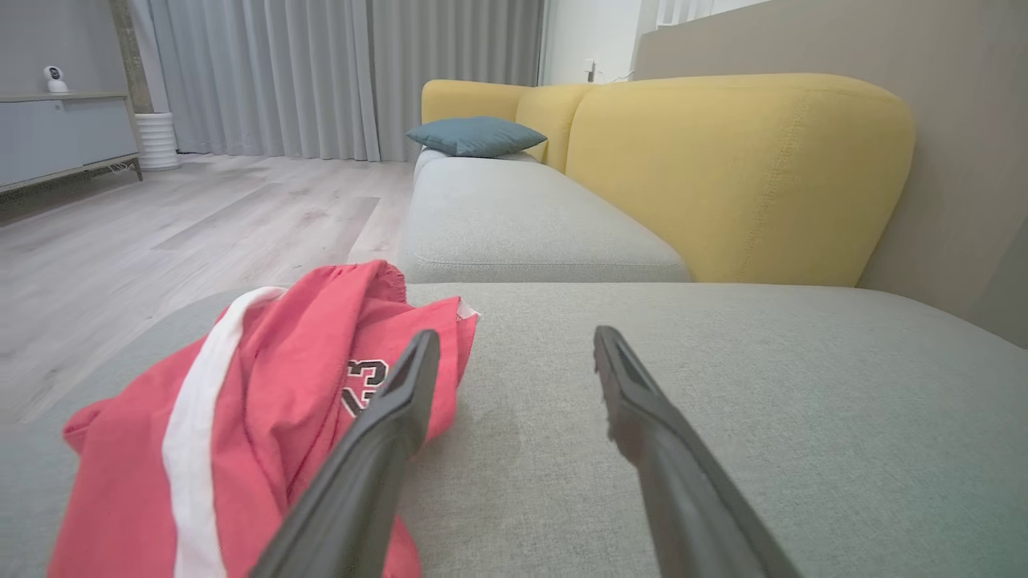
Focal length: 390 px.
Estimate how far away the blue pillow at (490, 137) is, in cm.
181.8
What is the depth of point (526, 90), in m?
2.652
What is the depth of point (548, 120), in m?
1.863
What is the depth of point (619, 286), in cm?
53.1
